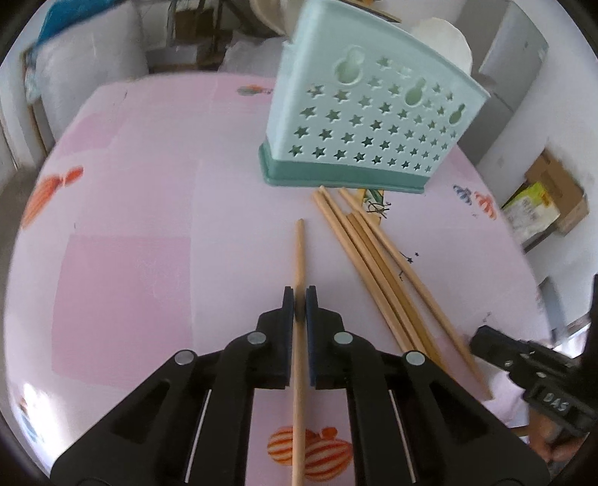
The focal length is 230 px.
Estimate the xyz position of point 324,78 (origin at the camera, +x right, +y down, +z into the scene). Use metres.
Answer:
(0.015, -0.099, 0.114)

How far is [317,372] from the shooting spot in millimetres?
67

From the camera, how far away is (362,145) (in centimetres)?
16.8

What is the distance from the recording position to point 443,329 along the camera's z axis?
5.72 inches

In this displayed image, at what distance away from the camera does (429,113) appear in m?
0.146

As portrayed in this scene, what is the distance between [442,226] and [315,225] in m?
0.151

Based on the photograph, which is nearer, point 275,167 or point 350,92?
point 350,92

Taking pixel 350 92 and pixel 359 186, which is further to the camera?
pixel 359 186

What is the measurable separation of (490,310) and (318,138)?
234mm

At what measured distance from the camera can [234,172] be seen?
176mm

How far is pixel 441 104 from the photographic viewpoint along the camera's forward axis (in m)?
0.138

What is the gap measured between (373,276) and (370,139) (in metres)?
0.106

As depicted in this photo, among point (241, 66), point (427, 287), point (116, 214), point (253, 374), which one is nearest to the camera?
point (253, 374)

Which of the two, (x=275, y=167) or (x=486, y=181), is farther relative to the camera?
(x=486, y=181)

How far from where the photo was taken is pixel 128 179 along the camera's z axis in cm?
14.3

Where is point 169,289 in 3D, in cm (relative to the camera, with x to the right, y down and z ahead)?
(-7.2, 2.7, 11.4)

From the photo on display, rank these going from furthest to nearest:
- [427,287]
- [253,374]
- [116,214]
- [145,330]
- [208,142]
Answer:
[208,142] > [427,287] > [116,214] > [145,330] > [253,374]

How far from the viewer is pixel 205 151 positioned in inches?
7.16

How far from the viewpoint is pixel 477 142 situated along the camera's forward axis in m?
1.418

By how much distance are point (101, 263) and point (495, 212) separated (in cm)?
51.2

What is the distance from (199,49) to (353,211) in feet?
3.728

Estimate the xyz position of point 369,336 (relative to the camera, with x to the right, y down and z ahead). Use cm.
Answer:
(4.3, 5.8, 13.1)

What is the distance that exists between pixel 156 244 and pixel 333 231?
12.2cm
